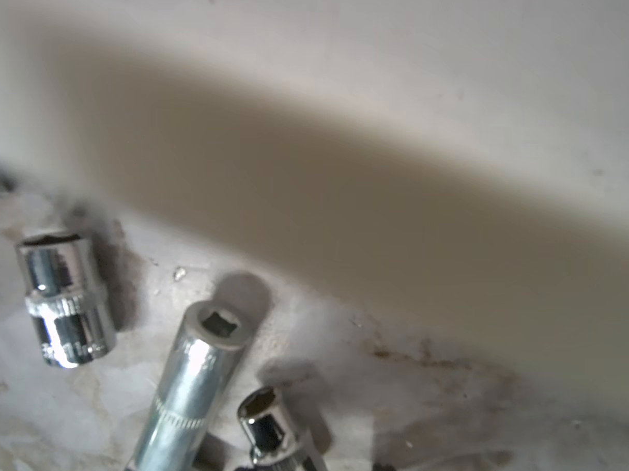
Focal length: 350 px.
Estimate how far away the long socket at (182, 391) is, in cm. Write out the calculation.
Physical size: about 1.5 cm
Opposite edges: (160, 381), (216, 407)
Apparent size = sqrt((216 - 160)^2 + (407 - 381)^2) = 62 px
Distance = focal length * physical size / apparent size = 350 * 1.5 / 62 = 8.5 cm
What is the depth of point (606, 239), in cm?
7.2
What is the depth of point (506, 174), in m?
0.07
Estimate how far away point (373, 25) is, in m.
0.07
